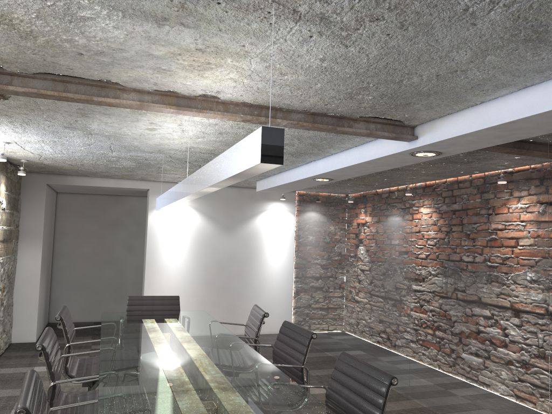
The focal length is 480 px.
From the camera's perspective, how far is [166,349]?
2.91 m

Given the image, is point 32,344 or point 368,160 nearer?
point 368,160

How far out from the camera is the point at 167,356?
2.75 m

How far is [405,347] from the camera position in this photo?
14.8 feet

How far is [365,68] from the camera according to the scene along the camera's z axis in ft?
6.75

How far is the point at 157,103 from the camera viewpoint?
252cm

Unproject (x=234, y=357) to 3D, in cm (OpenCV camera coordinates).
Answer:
(-24, 88, 279)

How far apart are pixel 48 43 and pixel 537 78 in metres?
2.07

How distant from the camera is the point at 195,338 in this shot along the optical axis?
325 centimetres

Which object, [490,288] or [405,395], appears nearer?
[490,288]

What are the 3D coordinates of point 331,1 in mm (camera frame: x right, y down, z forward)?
(173, -644, 1501)

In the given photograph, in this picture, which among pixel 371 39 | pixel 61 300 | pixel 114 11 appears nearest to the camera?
pixel 114 11

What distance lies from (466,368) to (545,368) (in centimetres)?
74

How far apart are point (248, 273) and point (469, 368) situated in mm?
3822

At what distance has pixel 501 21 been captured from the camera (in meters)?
1.58

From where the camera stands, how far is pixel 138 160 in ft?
16.0

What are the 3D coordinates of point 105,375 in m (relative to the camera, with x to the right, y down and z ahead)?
(-0.83, 0.82, 2.34)

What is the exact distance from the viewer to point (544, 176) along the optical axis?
3166 millimetres

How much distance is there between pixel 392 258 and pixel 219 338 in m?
2.19

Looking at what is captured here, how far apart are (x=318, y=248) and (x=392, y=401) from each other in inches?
99.9

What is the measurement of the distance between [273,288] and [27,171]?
3686mm

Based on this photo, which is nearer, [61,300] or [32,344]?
[32,344]

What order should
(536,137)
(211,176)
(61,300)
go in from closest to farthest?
(211,176)
(536,137)
(61,300)
